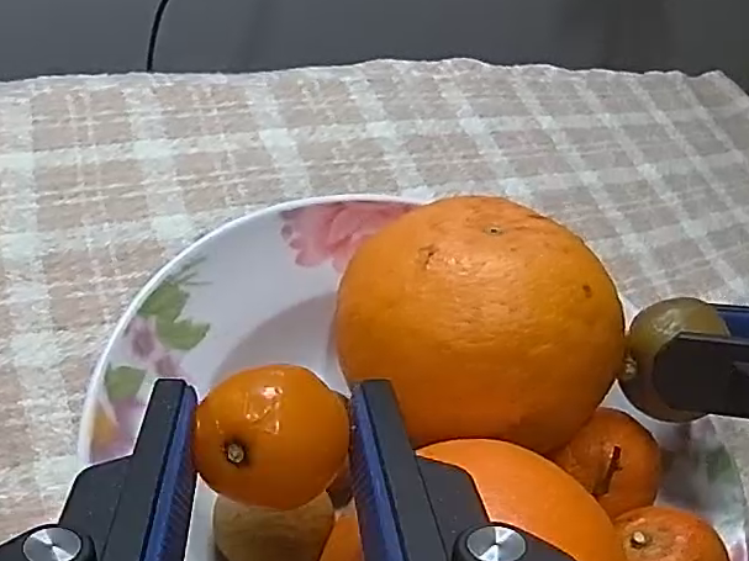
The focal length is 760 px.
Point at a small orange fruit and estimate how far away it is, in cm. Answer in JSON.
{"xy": [272, 432], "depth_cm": 10.8}
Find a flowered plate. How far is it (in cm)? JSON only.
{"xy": [251, 292], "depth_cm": 20.0}
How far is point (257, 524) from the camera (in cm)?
15.1
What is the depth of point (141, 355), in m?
0.173
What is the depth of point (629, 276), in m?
0.283
